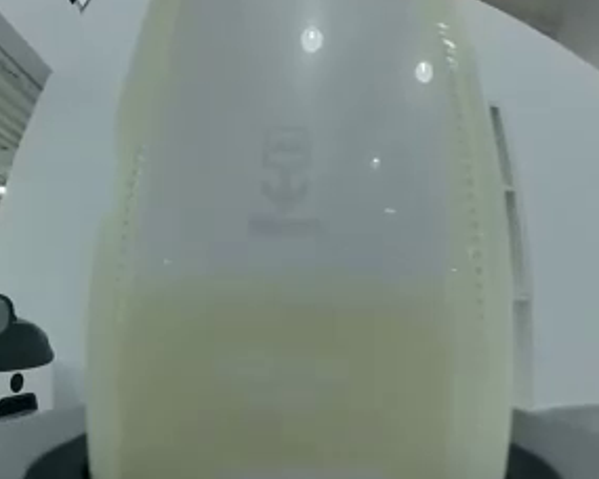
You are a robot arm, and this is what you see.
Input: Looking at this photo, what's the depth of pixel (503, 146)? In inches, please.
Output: Roughly 34.9 in.
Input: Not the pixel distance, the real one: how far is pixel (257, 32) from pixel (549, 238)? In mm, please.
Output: The distance is about 1268 mm.
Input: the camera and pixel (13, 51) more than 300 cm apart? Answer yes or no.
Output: No.
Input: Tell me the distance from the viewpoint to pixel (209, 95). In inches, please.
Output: 2.6 in from the camera.
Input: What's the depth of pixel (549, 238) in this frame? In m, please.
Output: Around 0.966 m.
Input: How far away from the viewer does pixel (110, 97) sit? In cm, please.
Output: Close to 130.9 cm.
